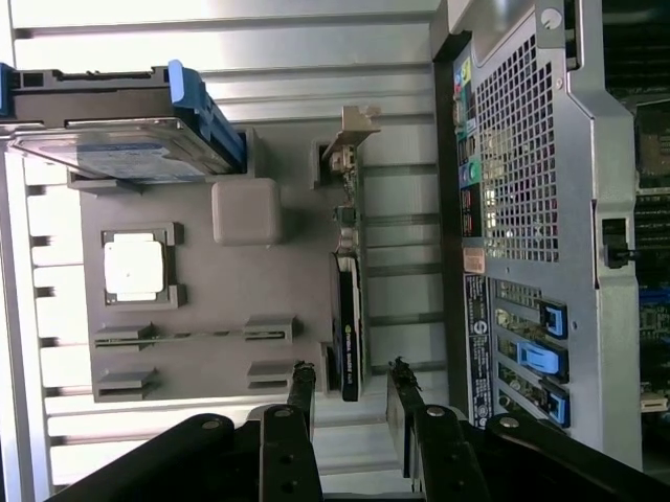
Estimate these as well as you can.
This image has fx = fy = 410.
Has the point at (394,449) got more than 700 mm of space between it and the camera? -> No.
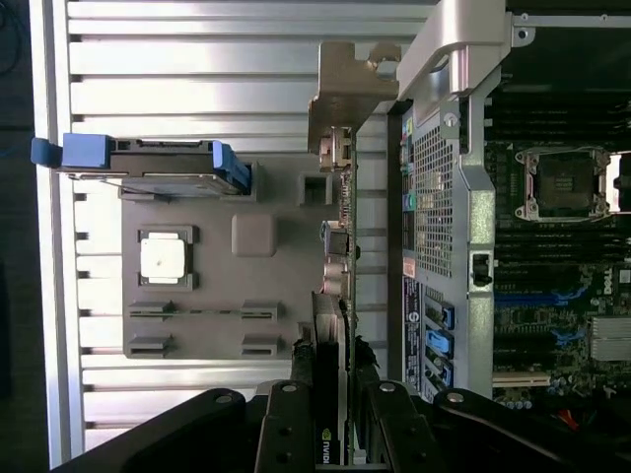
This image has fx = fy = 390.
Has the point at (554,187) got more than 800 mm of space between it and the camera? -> No.
